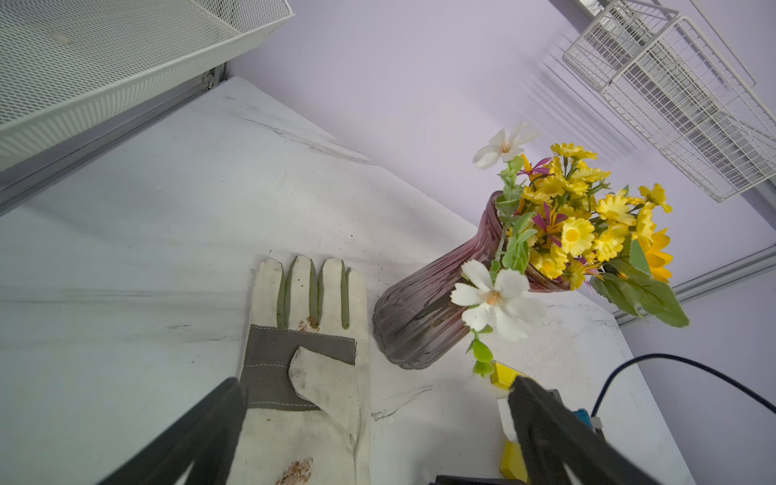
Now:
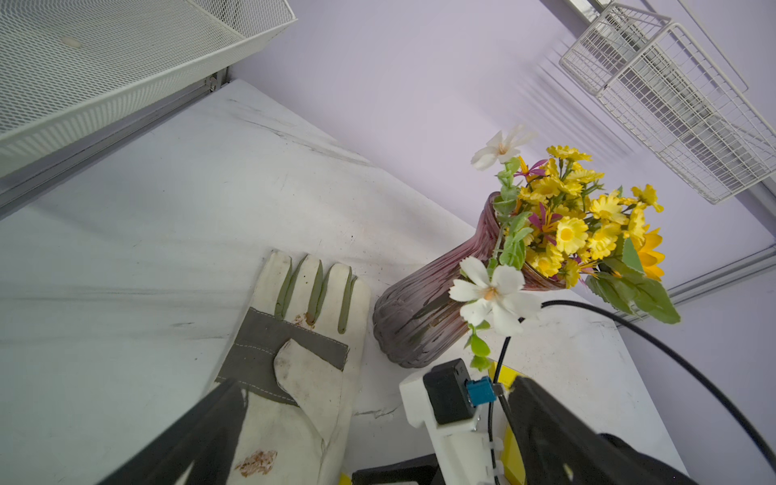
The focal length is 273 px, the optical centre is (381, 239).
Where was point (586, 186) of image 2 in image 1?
[592, 185]
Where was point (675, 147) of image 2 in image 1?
[680, 144]
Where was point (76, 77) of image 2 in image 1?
[66, 74]
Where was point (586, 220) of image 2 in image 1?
[591, 220]
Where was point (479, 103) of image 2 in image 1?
[481, 99]
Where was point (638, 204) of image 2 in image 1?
[646, 204]
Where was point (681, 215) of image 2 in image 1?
[685, 213]
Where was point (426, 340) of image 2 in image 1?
[427, 341]
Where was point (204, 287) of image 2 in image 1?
[201, 289]
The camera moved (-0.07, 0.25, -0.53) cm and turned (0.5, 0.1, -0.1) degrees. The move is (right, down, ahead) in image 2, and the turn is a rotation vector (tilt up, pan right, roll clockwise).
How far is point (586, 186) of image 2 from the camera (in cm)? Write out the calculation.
Same point in image 1: (592, 185)
Lens distortion: small
Corrected for the turn = (592, 185) rotated by (-0.5, -0.1, 0.1) degrees = (591, 188)
Parallax in x = 591 - 586 = 5 px, too small to triangulate
Estimated depth ≈ 20.4 cm
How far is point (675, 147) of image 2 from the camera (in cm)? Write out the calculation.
Same point in image 1: (680, 144)
Lens distortion: small
Corrected for the turn = (680, 144) rotated by (-0.5, -0.1, 0.1) degrees = (678, 147)
Parallax in x = 678 - 675 = 3 px, too small to triangulate
Estimated depth ≈ 48.2 cm
